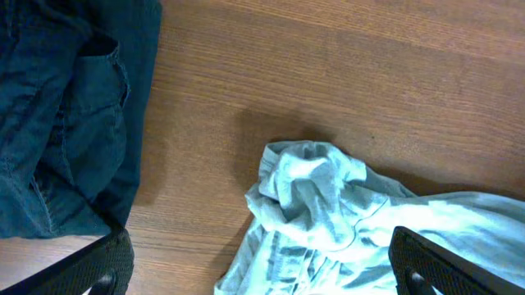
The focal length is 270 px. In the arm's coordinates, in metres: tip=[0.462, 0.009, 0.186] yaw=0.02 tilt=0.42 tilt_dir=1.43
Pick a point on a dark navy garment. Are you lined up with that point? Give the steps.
Dark navy garment: pixel (75, 80)
Where the gripper would land: (249, 171)
Offset right in the picture ≈ -0.132 m
Offset up in the picture ≈ 0.080 m
Picture right, in the arm's axes = (cos(yaw), sin(yaw)) = (cos(0.02), sin(0.02)) = (1.000, 0.020)
Picture up, in the arm's axes = (-sin(yaw), cos(yaw)) = (-0.020, 1.000)
Move = offset right · picture right + offset up · picture up = -0.132 · (1.000, 0.020) + 0.080 · (-0.020, 1.000) = (-0.134, 0.077) m
Goal = tip + move = (0.462, 0.009) + (-0.134, 0.077) = (0.328, 0.086) m
Length of the move = √((-0.134)² + 0.077²) = 0.155 m
Lined up (within 0.02 m)? 0.155 ≥ 0.02, so no
